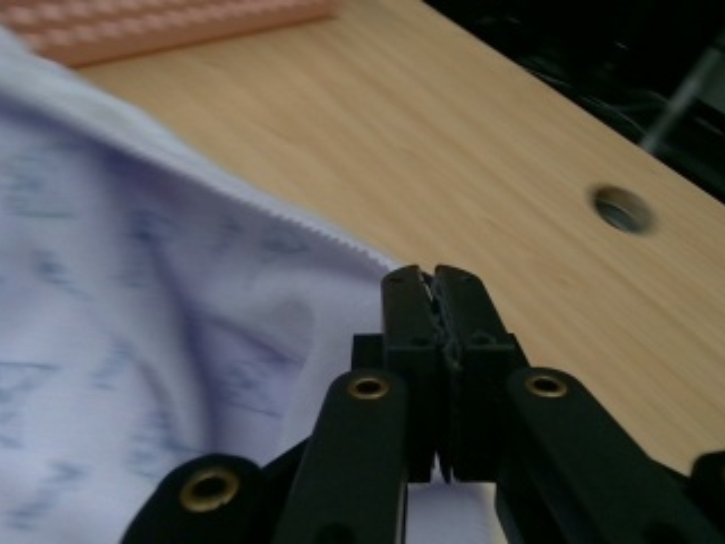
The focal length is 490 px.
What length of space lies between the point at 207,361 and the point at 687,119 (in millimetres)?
1963

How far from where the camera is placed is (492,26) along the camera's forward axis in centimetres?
161.8

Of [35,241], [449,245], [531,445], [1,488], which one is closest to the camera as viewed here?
[531,445]

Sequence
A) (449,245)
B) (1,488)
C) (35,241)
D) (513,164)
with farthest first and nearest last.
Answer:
(513,164) > (449,245) > (35,241) > (1,488)

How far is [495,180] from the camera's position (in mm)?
332

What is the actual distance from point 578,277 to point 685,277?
78mm

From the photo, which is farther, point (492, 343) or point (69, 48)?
point (69, 48)

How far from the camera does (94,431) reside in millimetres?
191

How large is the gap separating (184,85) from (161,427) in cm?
24.1

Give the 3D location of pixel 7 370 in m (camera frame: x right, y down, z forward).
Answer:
(-0.139, 0.039, 0.200)

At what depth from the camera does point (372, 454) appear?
0.189ft

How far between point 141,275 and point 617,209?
302mm

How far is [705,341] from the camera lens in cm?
27.4

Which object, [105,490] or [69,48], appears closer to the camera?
[105,490]

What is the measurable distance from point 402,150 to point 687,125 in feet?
5.914

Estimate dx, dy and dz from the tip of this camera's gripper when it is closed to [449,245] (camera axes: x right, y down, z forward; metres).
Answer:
(0.037, -0.022, 0.176)

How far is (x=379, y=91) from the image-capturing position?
1.233ft

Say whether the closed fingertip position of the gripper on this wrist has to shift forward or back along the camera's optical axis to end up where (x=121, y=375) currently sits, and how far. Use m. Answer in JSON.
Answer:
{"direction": "forward", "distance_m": 0.092}

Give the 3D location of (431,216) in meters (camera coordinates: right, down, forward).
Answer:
(0.043, -0.034, 0.300)

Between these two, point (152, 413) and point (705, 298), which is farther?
point (705, 298)

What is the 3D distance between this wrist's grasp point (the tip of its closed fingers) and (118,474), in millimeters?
142

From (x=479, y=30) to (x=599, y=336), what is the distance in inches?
61.98

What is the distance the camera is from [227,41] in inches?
15.08

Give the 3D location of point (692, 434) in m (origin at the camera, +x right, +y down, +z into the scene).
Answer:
(0.164, 0.080, 0.235)

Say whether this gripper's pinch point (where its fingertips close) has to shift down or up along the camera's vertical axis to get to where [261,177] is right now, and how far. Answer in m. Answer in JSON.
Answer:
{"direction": "up", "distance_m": 0.062}

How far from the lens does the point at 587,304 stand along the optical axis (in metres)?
0.277

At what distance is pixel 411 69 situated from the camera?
15.92 inches
